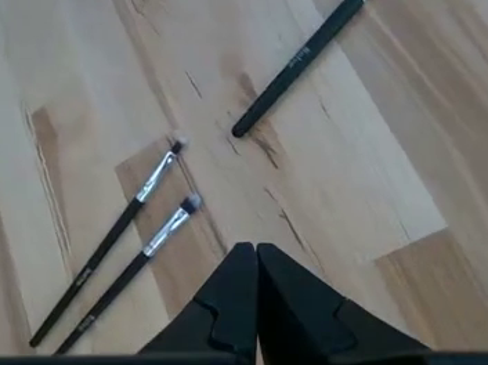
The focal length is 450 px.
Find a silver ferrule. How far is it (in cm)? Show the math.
Pixel: (177, 219)
Edge pixels: (146, 255), (184, 212)
Size in pixels = √((184 − 146)² + (255 − 212)²) = 57 px
True size ≈ 3.0 cm
Depth = focal length × true size ÷ size in pixels = 450 × 3.0 ÷ 57 = 23.7 cm
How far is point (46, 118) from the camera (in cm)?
27.3
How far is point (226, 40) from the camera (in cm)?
22.9
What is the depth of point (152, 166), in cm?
23.6
